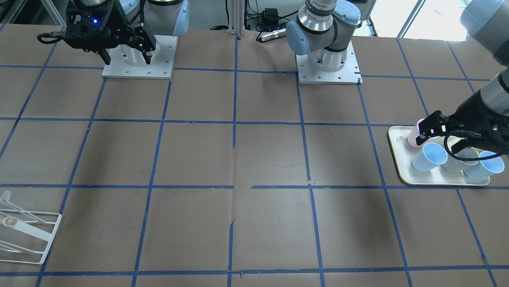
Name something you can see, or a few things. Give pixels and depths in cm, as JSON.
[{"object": "white wire cup rack", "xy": [45, 224], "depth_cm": 77.0}, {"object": "black power adapter", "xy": [271, 14], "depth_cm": 227.3}, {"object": "aluminium frame post", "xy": [236, 7], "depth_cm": 108.5}]
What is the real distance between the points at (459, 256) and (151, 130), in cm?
100.8
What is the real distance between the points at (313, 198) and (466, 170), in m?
0.51
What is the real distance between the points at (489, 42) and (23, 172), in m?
1.19
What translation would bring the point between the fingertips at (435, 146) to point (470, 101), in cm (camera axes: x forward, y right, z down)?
-12.5, -1.2, -8.7
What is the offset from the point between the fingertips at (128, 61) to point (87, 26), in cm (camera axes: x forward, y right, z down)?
-17.3, 1.0, -0.5
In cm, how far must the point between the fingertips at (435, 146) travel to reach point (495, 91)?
19.9
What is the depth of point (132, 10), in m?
0.89
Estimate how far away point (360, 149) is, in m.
0.94
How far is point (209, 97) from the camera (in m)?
1.02
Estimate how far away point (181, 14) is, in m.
0.91
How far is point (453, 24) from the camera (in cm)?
282.7
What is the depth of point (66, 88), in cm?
100.6
